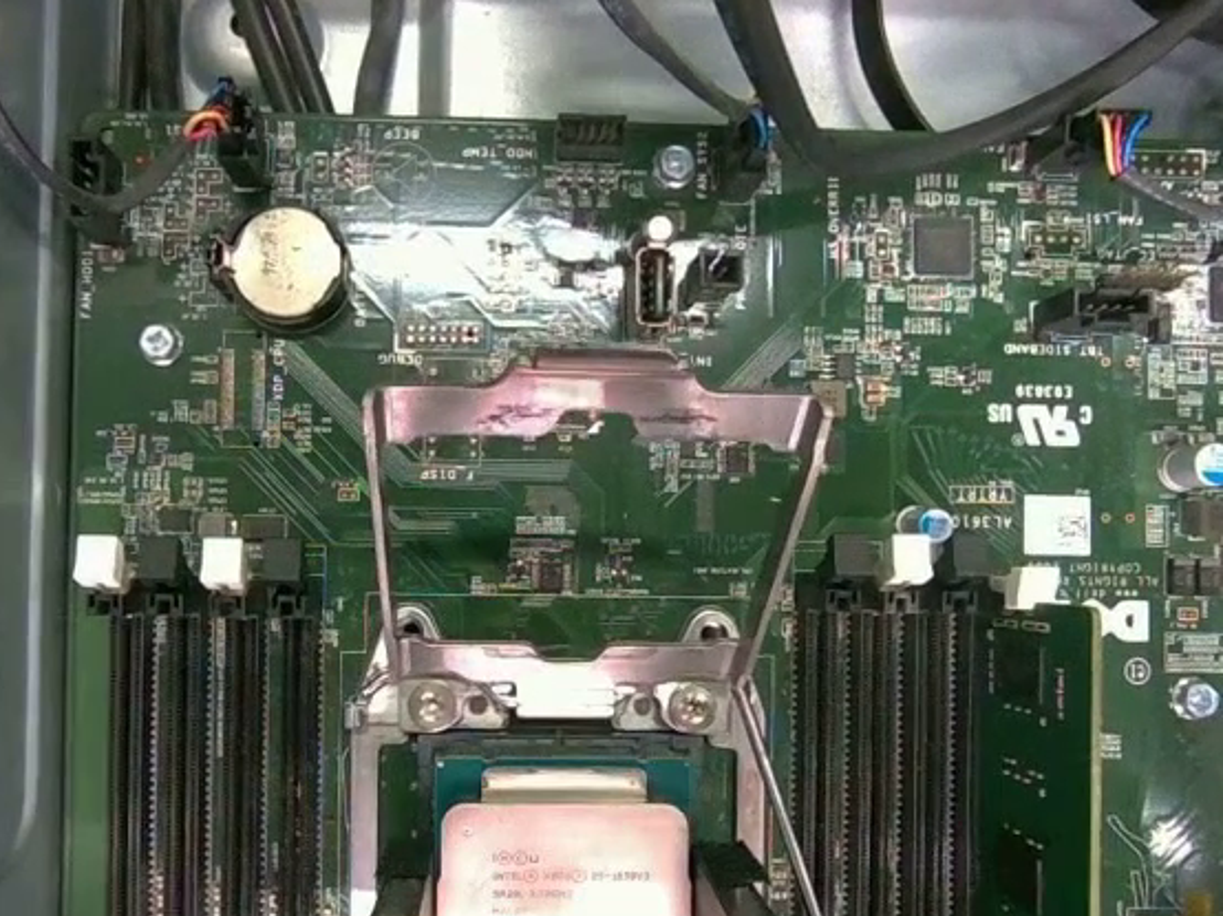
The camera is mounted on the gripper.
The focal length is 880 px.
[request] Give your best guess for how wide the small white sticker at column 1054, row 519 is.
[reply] 1.3 cm.
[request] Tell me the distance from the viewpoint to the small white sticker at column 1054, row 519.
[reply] 16.6 cm.
